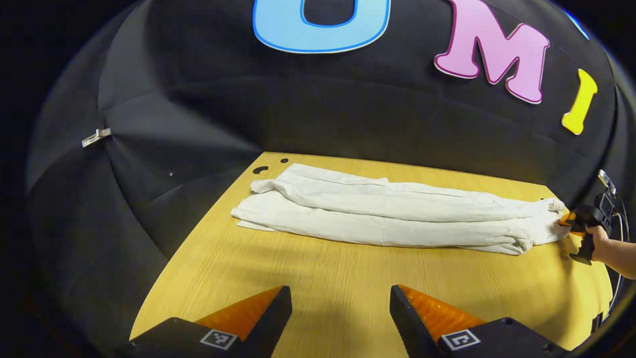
lens-to-trousers at (x=395, y=213) distance:
38.4 cm
viewer distance to point (x=345, y=328):
19.8 cm
depth at point (x=372, y=50):
34.9 cm
sensor-to-cuffs at (x=259, y=200) distance:
42.9 cm
closest to lens, point (x=360, y=299) or point (x=312, y=226):
point (x=360, y=299)
distance from the trousers at (x=395, y=213) to point (x=360, y=299):
20.4 cm
